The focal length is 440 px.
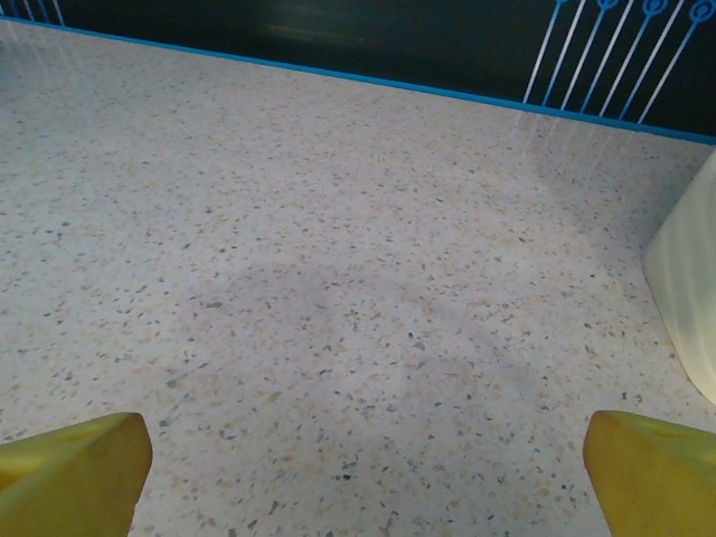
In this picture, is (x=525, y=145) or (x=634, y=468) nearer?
(x=634, y=468)

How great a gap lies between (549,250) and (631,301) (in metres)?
0.052

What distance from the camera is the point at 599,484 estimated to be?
8.9cm

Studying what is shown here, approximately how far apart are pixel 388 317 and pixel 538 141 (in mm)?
233

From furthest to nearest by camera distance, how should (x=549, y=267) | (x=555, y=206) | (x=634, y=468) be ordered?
1. (x=555, y=206)
2. (x=549, y=267)
3. (x=634, y=468)

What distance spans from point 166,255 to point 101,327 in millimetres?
51

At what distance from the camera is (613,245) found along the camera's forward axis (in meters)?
0.274

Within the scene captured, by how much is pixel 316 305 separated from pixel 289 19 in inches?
13.25

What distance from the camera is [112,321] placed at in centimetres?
20.3

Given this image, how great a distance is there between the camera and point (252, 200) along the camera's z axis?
0.273 metres

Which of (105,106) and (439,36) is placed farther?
(439,36)

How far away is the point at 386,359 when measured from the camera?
0.662ft

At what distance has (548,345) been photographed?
21.5 centimetres

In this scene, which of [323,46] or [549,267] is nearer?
[549,267]

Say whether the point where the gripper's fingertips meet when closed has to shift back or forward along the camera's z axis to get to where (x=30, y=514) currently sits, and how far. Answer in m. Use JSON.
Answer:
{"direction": "back", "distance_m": 0.030}

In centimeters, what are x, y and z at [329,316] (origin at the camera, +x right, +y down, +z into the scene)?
(-1.5, 2.1, 21.6)

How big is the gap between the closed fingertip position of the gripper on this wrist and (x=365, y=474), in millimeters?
84

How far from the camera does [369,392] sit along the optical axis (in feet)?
0.622

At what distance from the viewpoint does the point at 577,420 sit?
18.8 cm

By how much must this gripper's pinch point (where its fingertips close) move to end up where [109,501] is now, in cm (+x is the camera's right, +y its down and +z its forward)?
(-4.8, 0.8, -1.2)

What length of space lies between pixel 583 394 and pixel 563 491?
0.158 feet

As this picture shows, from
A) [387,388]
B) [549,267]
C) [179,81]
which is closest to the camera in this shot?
[387,388]

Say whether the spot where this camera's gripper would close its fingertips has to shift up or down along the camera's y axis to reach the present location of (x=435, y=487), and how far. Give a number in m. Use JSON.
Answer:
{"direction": "down", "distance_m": 0.046}

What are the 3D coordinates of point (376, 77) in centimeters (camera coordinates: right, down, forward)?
(1.7, -19.9, 44.4)

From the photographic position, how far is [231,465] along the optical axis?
163 mm

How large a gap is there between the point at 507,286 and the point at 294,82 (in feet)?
0.907

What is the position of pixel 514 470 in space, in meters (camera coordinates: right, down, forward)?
(0.061, 0.078, 0.171)
